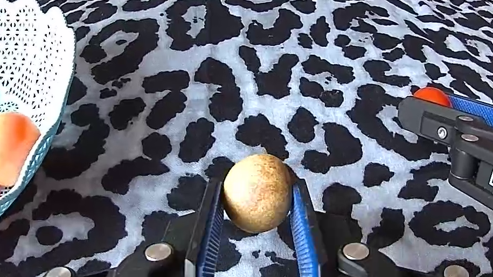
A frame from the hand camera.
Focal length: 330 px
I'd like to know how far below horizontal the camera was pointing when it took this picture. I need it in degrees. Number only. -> 53
